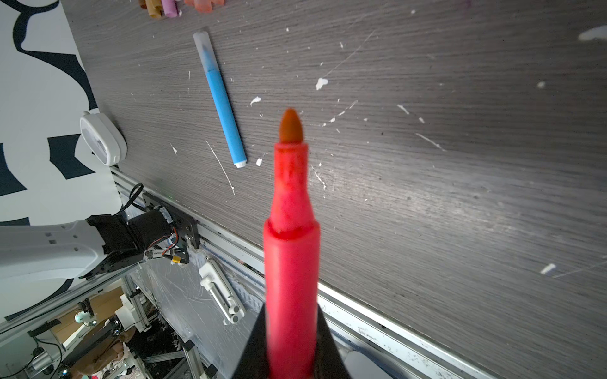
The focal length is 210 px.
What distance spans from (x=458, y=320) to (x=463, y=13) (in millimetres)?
196

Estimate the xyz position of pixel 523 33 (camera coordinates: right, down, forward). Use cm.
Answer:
(11.4, -7.2, 10.4)

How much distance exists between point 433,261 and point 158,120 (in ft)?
1.335

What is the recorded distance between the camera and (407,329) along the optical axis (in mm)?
200

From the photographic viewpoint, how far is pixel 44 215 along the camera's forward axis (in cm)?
51.9

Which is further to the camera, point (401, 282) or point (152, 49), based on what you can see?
point (152, 49)

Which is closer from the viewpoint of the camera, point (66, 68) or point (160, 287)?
point (66, 68)

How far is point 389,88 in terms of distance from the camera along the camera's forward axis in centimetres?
14.4

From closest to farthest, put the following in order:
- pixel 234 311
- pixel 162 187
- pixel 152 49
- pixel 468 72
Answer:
pixel 468 72
pixel 152 49
pixel 234 311
pixel 162 187

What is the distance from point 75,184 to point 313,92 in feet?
2.280

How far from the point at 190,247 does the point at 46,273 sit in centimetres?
18.4

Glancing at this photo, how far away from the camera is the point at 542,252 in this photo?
12.6 centimetres

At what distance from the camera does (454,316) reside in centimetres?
16.8

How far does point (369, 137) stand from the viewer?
162 mm

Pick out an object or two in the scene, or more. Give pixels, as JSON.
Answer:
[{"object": "pink-red pen", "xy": [291, 249]}]

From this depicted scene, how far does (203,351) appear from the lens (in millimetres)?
644

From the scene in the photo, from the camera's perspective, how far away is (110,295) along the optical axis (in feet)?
3.529

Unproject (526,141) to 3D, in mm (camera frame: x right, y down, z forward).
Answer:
(128, -26, 115)
